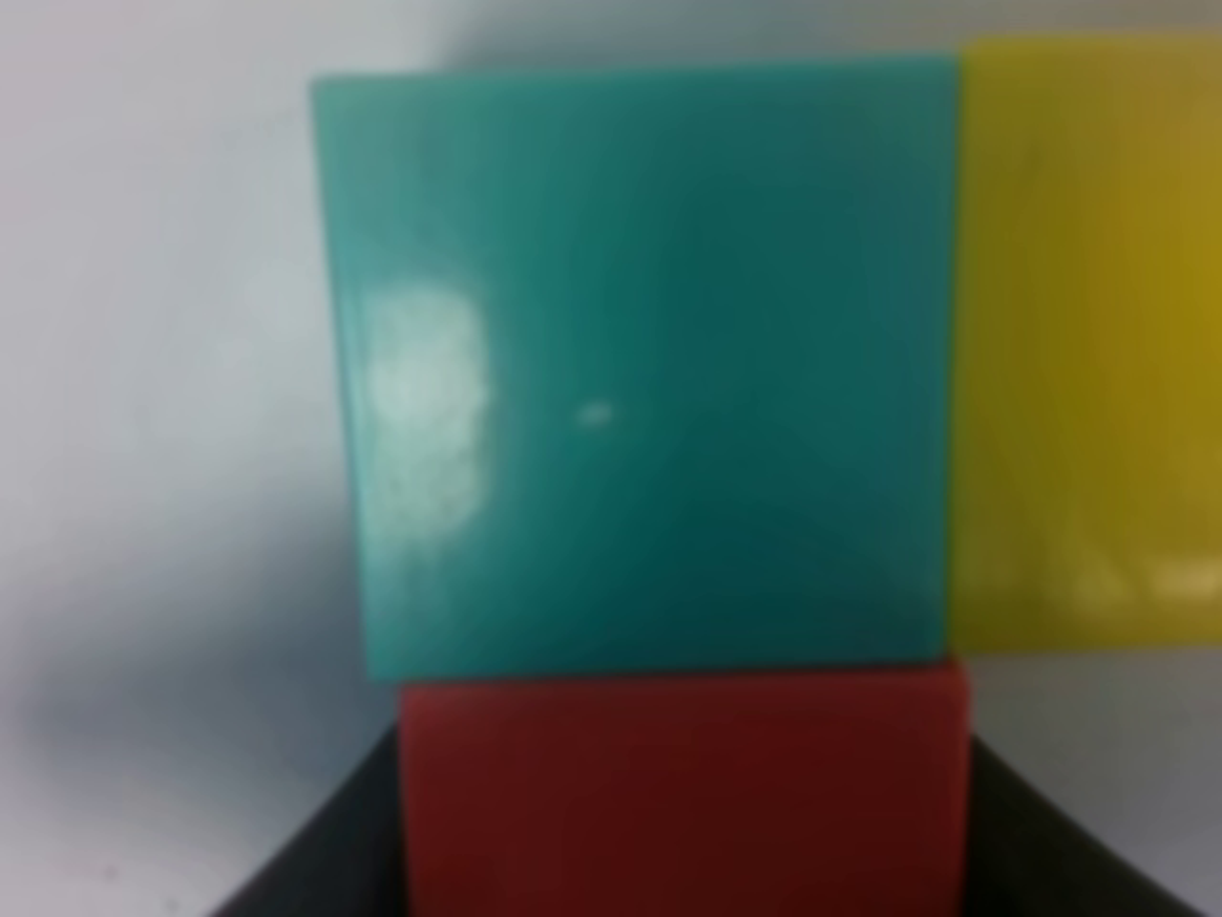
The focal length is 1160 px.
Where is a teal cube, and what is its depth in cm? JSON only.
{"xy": [650, 375], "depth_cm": 8.6}
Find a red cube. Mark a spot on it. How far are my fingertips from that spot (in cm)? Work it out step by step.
Where the fingertips would meet: at (639, 750), depth ≈ 12.0 cm
Red cube: at (680, 788), depth ≈ 9.4 cm
Ahead = object depth − fingertip depth = 9.4 − 12.0 = -2.6 cm
Right of the fingertips ≈ 0.3 cm
Down from the fingertips ≈ -0.4 cm
Distance = √(ahead² + right² + down²) = √((-2.6)² + 0.3² + (-0.4)²) = 2.6 cm
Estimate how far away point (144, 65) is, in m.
0.109
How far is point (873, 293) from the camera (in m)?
0.086
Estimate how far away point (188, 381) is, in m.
0.116
